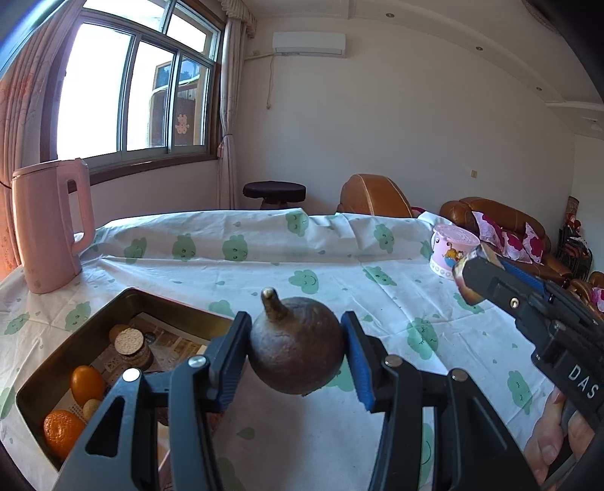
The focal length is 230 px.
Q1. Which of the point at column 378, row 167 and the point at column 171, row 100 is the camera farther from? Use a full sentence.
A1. Of the point at column 378, row 167 and the point at column 171, row 100, the more remote from the camera is the point at column 378, row 167.

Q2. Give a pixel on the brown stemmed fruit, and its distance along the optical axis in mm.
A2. column 296, row 357, 89 mm

